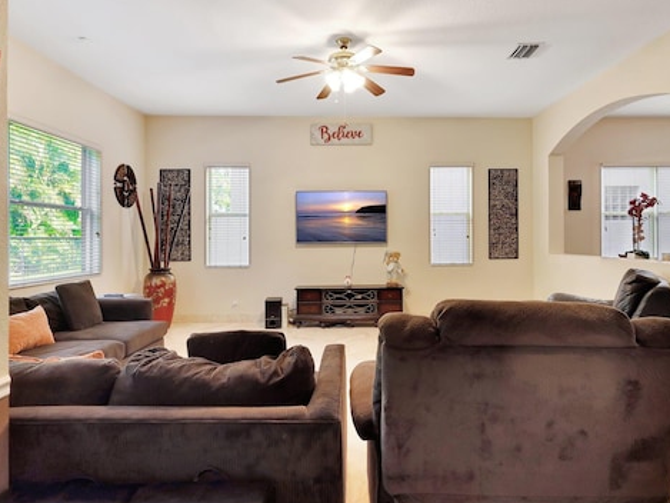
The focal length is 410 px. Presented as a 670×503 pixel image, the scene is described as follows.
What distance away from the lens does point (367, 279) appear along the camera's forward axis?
5770mm

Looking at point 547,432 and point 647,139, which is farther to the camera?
point 647,139

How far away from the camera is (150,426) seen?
1.26m

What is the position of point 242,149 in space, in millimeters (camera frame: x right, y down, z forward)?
(-1278, -1420, 5756)

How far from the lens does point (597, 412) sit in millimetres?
1230

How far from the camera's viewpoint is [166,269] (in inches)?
214

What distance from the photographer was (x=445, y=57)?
376cm

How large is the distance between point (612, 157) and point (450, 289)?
2938 millimetres

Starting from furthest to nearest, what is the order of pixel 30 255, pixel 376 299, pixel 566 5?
1. pixel 376 299
2. pixel 30 255
3. pixel 566 5

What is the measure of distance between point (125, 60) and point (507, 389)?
435cm

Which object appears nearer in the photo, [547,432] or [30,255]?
[547,432]

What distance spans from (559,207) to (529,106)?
1373mm

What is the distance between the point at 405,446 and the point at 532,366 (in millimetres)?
473

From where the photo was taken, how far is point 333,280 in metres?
5.80

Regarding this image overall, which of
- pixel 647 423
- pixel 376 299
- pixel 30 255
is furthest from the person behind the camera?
pixel 376 299

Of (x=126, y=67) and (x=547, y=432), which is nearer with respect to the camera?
(x=547, y=432)

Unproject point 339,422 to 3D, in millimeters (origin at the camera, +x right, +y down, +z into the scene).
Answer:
(16, 533, 1279)

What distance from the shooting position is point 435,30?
3275 mm

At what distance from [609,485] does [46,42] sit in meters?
4.83

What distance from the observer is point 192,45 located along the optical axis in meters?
3.63

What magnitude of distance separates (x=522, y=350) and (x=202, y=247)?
5168mm

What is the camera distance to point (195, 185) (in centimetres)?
576

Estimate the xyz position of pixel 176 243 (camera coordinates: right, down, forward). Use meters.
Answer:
(-2.18, -0.11, 5.78)
